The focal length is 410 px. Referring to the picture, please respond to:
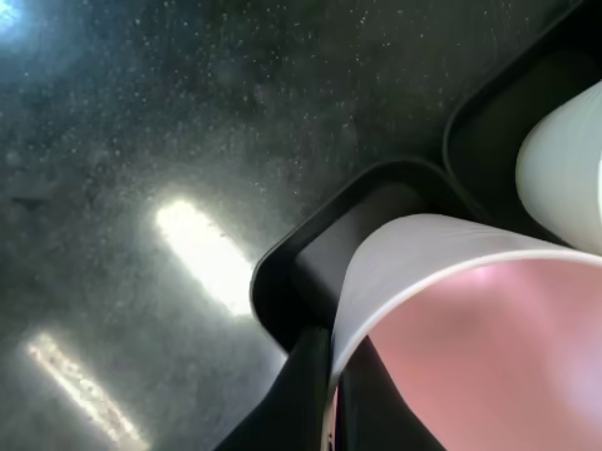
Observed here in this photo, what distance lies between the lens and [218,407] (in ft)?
0.673

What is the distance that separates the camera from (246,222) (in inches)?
7.61

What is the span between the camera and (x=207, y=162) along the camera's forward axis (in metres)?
0.192

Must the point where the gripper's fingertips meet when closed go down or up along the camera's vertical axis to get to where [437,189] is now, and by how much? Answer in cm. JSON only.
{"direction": "up", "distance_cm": 5.2}

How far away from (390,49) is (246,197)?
0.092 metres

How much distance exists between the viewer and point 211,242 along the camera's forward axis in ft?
0.644

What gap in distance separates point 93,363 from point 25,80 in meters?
0.143

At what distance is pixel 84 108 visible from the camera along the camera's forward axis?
0.196m

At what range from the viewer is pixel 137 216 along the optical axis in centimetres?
19.8

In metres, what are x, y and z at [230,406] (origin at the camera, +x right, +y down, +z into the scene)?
(-0.035, 0.091, 0.204)

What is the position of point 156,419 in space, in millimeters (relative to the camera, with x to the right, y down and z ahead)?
(-74, 99, 209)

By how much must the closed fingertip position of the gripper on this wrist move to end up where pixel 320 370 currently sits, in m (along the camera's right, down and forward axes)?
(0.001, -0.008, -0.017)

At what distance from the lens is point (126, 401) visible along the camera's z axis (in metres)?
0.209

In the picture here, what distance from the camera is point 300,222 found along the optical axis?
190 mm

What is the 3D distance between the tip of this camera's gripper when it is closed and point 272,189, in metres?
0.109

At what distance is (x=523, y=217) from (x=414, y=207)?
0.049 meters

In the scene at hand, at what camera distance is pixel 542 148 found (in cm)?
14.8

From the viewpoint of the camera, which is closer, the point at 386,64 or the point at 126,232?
the point at 386,64

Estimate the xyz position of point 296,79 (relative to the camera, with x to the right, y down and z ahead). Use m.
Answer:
(-0.002, -0.066, 0.183)

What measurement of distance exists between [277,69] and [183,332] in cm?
13.4

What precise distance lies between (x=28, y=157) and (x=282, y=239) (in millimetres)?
132

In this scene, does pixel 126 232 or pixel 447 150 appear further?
pixel 126 232

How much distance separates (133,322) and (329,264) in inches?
4.03

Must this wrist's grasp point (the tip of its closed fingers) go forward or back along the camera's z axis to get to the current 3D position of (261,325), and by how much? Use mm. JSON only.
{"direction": "forward", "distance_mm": 100}
